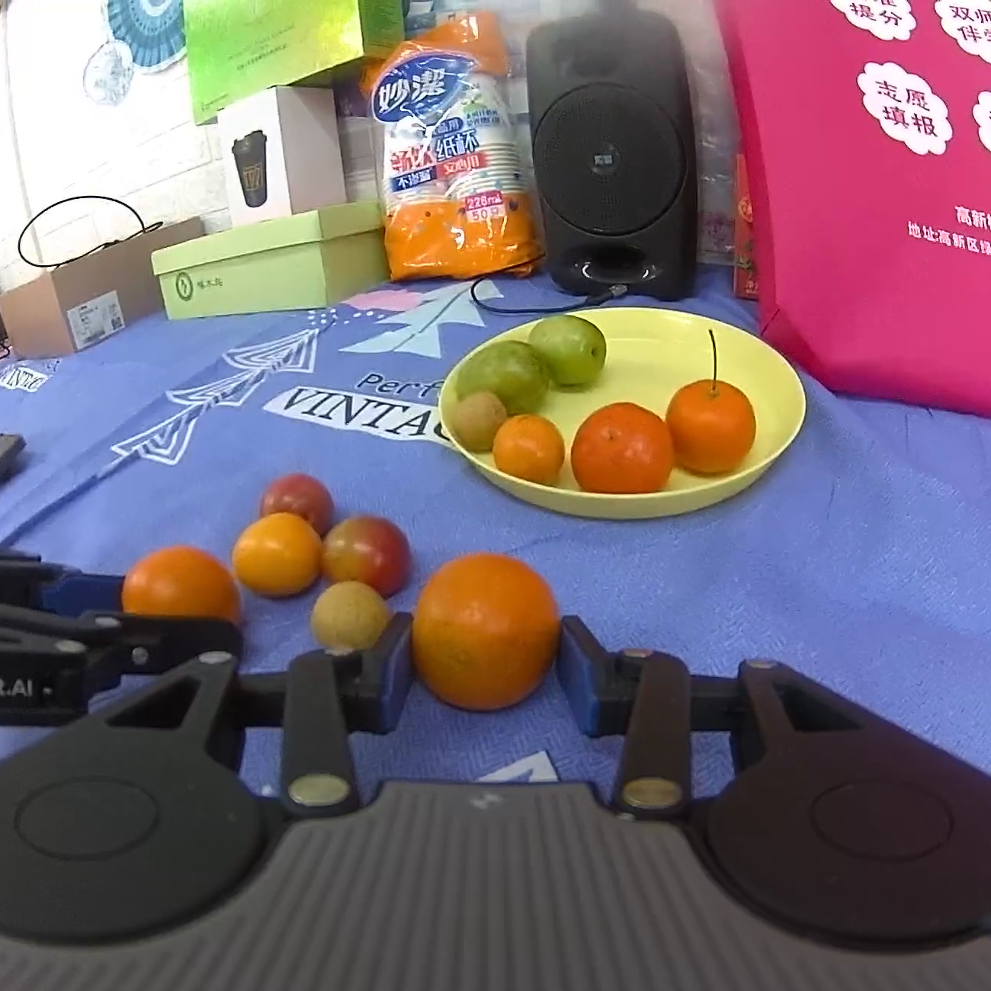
Q1. Pulled directly away from the camera, would the orange located at (484, 631) lead the way ahead of the speaker located at (615, 166)?
A1. No.

Q2. To push the pink bag located at (899, 315) off the nearer of the photo's left and right edges, which side of it do I poke, right or left?
A2. Left.

Q3. Would sliding the red fruit located at (365, 548) a little rightward in the image bring it nearer to the speaker located at (615, 166)?
A3. Yes.

